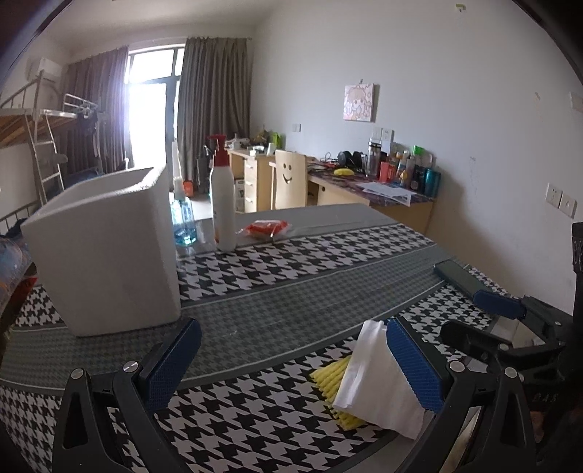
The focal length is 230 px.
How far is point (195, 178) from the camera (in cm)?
307.1
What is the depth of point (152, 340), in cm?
19.9
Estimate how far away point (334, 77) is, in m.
1.38
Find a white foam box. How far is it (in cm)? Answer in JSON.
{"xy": [106, 251], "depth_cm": 15.2}
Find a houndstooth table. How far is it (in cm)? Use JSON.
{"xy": [292, 262], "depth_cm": 35.8}
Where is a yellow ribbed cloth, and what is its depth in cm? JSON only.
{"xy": [330, 377], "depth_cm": 17.3}
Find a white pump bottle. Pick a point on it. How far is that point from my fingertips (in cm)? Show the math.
Where the fingertips would meet: at (292, 312), depth: about 13.1 cm
White pump bottle: at (224, 197), depth: about 32.6 cm
Ahead = object depth - fingertip depth = 32.6 - 13.1 = 19.5 cm
Right of the fingertips: about -10.4 cm
Down from the fingertips: about -12.2 cm
Total distance = sqrt(ahead^2 + right^2 + down^2) = sqrt(19.5^2 + (-10.4)^2 + (-12.2)^2) = 25.2 cm
